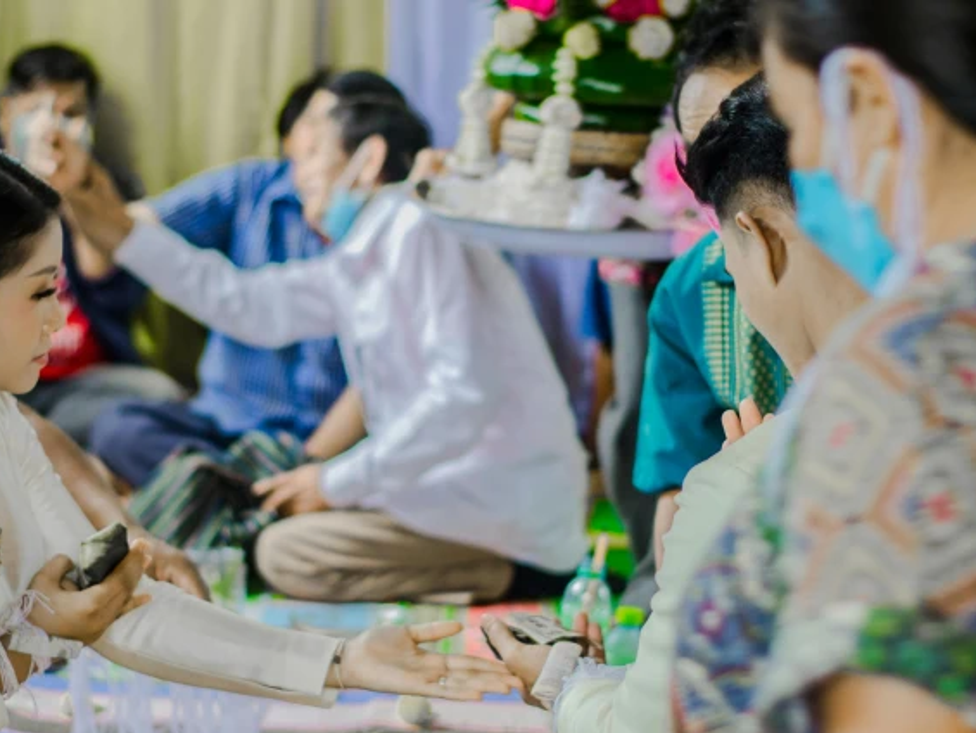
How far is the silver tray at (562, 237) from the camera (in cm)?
371.8
